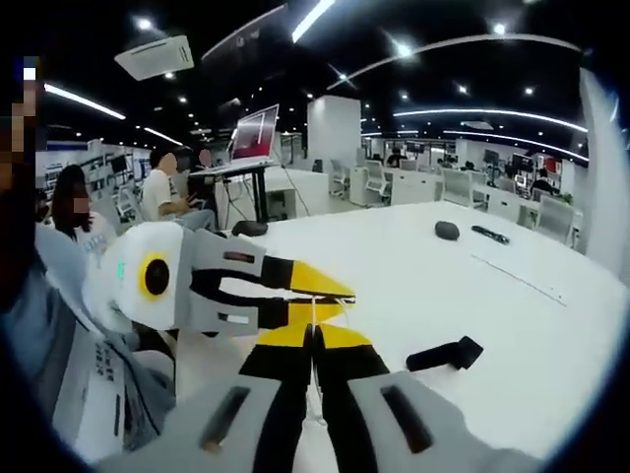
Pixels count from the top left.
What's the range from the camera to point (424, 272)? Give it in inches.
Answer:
Relative to the camera, point (424, 272) sits at a depth of 13.6in.
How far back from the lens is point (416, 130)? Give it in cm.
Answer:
Point (416, 130) sits 462.7cm from the camera.
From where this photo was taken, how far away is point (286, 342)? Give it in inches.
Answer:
The depth of point (286, 342) is 3.5in.
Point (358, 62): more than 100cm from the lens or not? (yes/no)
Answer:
yes
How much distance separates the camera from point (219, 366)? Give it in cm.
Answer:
In this image, the depth of point (219, 366) is roughly 16.7cm.
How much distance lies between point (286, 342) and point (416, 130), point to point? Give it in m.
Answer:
Measured point to point, point (286, 342) and point (416, 130) are 6.056m apart.
